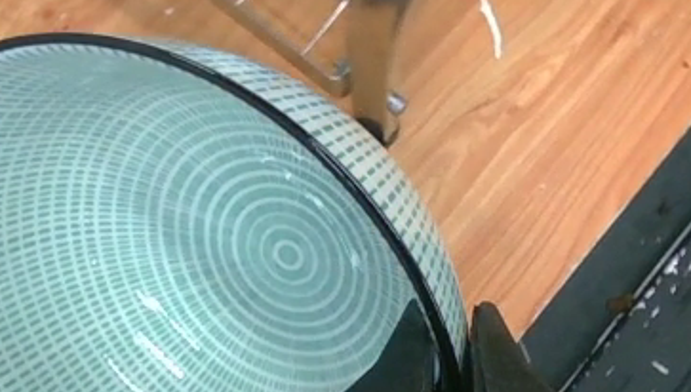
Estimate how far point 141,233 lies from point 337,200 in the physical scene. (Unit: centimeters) 4.6 cm.
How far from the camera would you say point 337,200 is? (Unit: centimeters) 15.4 cm.
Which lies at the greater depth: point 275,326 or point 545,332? Point 545,332.
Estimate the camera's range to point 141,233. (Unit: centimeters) 17.5 cm.
